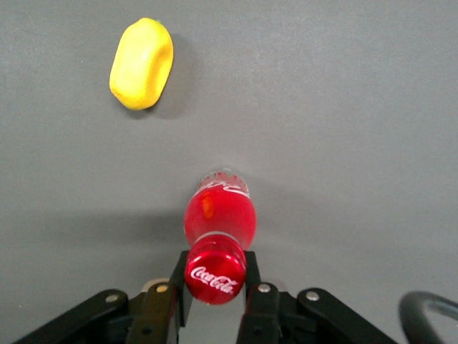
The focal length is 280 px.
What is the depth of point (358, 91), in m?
0.289
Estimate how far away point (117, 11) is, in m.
0.269
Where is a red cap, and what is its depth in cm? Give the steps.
Location: (215, 271)
Edges: (209, 303), (222, 235)
Size in pixels = √((222 − 209)² + (303 − 235)²) = 69 px
Real size ≈ 3.1 cm
Depth = focal length × real size / size in pixels = 280 × 3.1 / 69 = 12.6 cm
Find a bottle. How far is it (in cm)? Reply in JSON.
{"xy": [220, 214], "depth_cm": 17.0}
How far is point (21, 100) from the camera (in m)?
0.278
